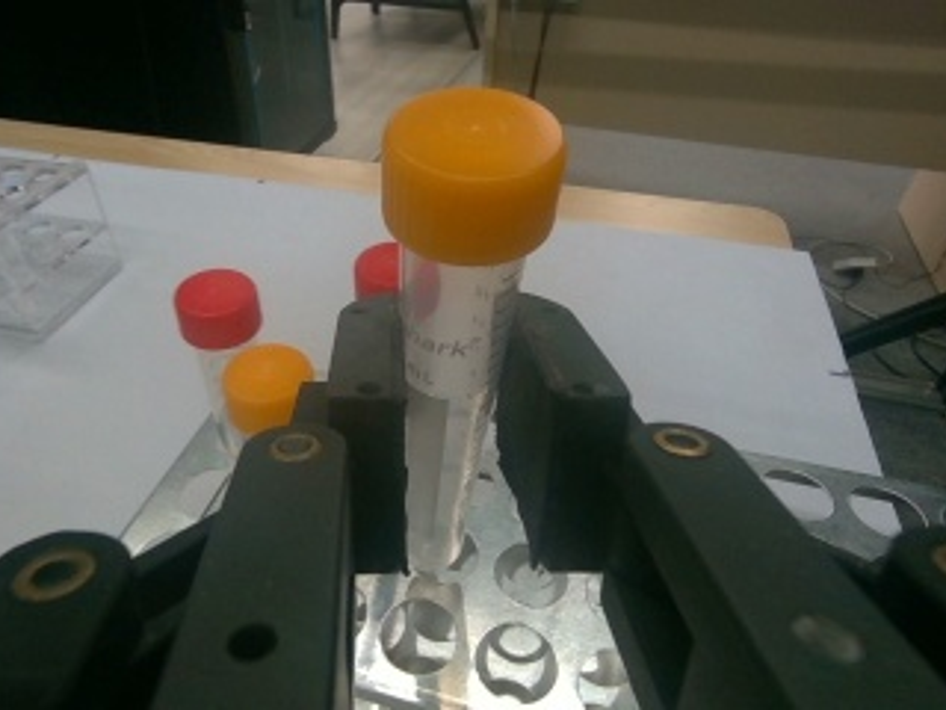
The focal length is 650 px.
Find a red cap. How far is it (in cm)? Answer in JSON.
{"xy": [214, 294], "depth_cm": 16.1}
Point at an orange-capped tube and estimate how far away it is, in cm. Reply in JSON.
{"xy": [471, 140], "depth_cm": 6.2}
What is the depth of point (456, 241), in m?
0.065
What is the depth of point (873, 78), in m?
1.284
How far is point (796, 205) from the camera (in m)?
1.937
